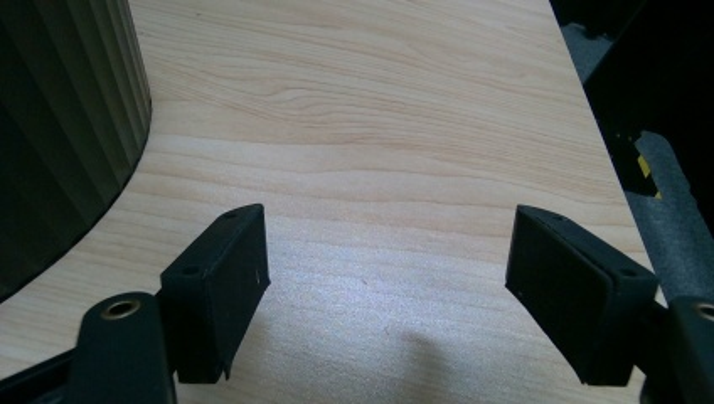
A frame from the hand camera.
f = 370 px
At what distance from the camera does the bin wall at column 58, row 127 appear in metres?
0.095
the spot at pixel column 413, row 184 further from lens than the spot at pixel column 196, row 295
Yes.
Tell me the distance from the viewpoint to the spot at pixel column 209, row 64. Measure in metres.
0.182
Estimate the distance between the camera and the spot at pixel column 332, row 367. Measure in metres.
0.111
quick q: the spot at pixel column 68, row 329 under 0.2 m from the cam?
Yes.
